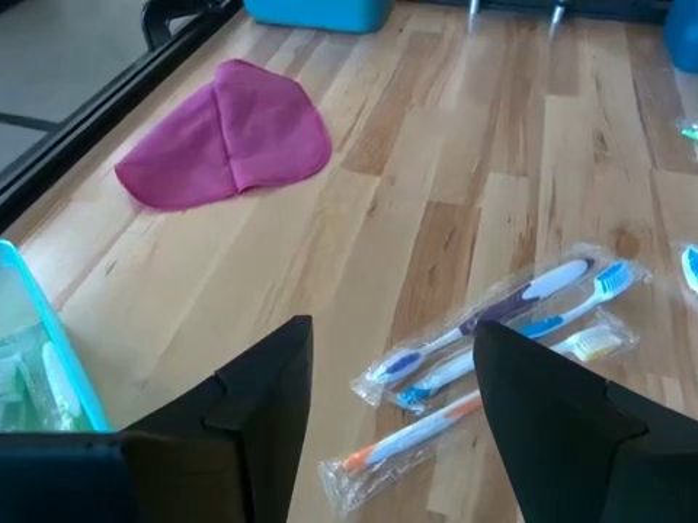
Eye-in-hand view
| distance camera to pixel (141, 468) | 4 cm. |
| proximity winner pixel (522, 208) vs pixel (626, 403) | Pixel (626, 403). |
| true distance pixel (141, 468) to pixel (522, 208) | 38 cm. |
